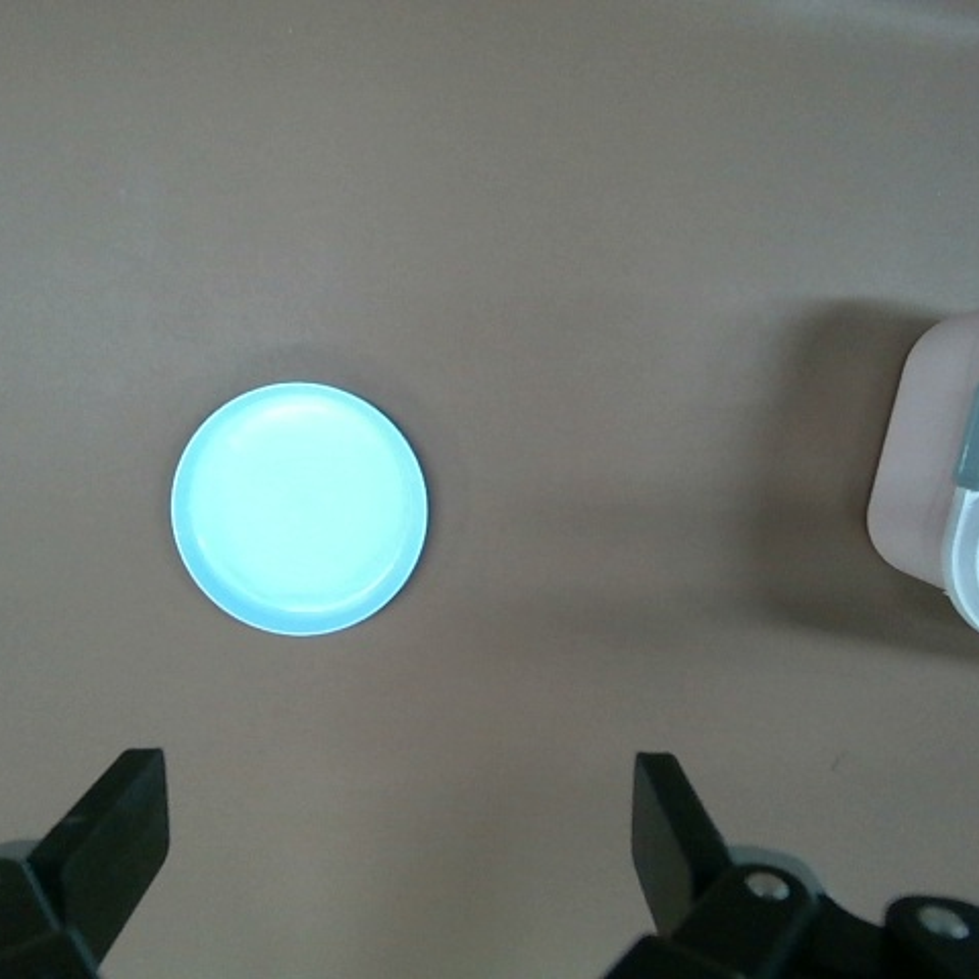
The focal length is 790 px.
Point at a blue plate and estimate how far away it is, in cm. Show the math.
Pixel: (302, 508)
Endpoints: (170, 508), (429, 508)
Span in the image = 429 − 170 = 259 px
Physical span ≈ 18.8 cm
Depth = focal length × physical span ÷ span in the image = 790 × 18.8 ÷ 259 = 57.3 cm
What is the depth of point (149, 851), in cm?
14.4
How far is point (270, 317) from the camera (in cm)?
57.6
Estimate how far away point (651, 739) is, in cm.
62.5
